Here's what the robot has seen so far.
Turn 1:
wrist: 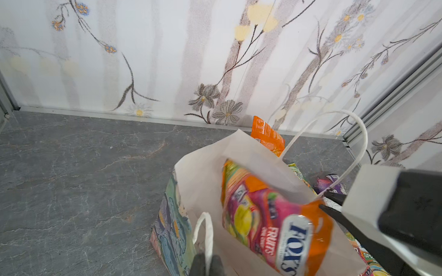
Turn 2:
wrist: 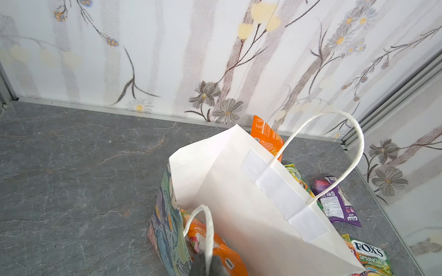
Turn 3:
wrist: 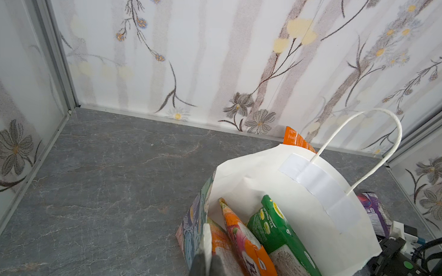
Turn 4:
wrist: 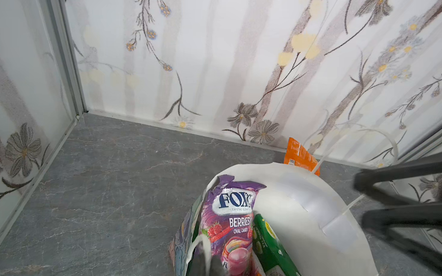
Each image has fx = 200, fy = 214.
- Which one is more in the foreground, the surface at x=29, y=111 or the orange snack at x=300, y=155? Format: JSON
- {"answer": "surface at x=29, y=111"}
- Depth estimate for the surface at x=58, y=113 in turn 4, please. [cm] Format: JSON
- {"answer_cm": 50.5}
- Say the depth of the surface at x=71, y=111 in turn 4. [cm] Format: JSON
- {"answer_cm": 53.6}
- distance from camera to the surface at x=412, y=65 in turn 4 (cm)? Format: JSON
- {"answer_cm": 58.9}
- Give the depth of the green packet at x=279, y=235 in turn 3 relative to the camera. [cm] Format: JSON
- {"answer_cm": 30.2}
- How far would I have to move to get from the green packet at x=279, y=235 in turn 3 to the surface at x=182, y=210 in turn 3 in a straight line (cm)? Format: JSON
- {"answer_cm": 23.0}
